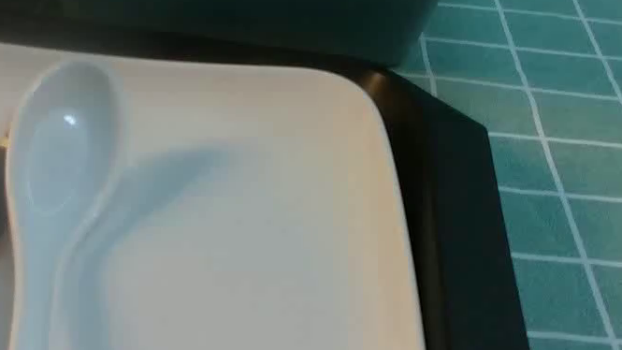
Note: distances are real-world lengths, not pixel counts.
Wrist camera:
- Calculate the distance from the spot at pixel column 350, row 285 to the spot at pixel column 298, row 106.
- 9.2 cm.
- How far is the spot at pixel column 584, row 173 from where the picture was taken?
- 36.6 cm.
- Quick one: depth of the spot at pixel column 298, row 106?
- 34.5 cm.
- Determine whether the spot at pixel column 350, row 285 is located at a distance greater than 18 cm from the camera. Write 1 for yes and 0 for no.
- 1
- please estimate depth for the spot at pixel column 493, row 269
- 27.6 cm.
